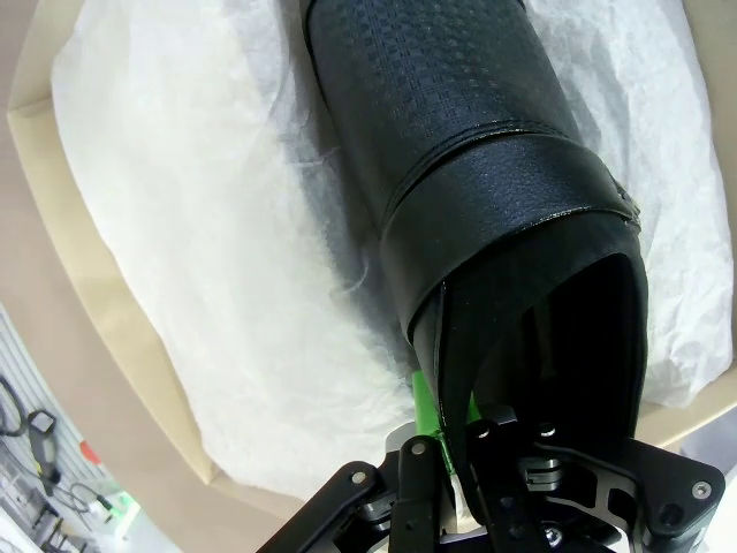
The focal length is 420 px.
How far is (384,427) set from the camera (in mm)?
174

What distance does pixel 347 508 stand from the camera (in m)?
0.091

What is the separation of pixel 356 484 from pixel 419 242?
2.42 inches

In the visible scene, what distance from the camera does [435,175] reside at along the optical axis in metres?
0.091

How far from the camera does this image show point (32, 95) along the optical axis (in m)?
0.201

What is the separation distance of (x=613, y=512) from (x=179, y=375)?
29.4 cm

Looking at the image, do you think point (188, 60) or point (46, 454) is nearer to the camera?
point (188, 60)

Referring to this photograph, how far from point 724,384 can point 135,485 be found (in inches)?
22.05

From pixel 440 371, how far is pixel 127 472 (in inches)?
17.88

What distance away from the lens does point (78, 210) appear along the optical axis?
0.240 metres

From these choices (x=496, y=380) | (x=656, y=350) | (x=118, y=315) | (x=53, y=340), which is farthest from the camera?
(x=53, y=340)

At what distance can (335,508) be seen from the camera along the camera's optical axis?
0.294ft

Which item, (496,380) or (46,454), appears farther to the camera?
(46,454)

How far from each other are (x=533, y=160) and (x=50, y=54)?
31.1cm

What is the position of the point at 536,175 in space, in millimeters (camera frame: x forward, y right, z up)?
(82, 35, 23)

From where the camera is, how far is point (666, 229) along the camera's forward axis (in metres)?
0.158

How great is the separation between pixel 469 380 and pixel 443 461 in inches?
1.13

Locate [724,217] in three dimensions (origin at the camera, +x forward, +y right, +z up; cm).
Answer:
(16.4, 19.0, 3.6)

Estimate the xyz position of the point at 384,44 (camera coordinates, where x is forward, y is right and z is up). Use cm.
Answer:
(9.8, 0.4, 6.3)

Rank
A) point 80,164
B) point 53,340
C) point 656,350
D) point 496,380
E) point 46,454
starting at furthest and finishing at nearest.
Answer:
point 46,454
point 53,340
point 80,164
point 656,350
point 496,380

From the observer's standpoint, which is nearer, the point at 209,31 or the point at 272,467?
the point at 209,31

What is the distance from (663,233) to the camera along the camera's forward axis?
0.159 metres

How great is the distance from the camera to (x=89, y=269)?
0.249 metres
